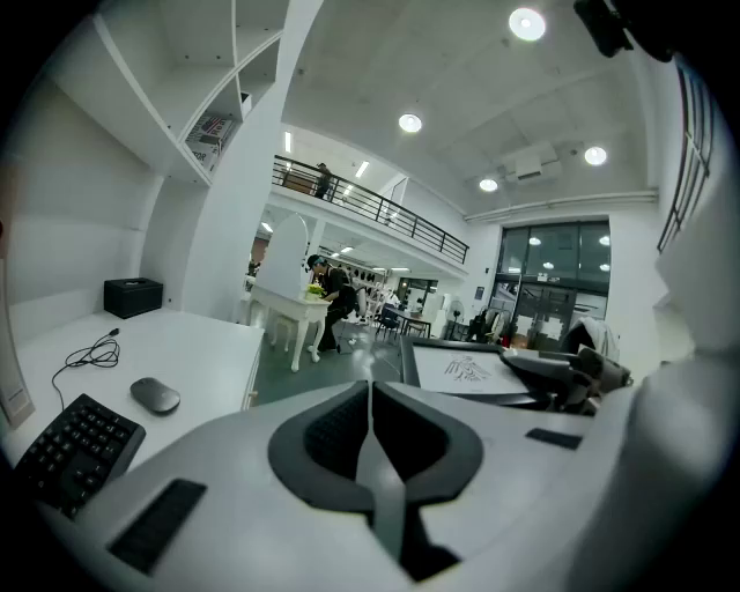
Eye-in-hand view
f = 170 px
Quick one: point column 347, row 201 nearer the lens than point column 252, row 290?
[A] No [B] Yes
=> A
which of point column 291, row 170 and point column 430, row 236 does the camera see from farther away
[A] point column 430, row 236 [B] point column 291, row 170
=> A
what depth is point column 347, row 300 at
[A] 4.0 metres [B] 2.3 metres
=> B
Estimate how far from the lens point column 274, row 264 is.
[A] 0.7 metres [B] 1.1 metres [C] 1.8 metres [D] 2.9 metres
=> C
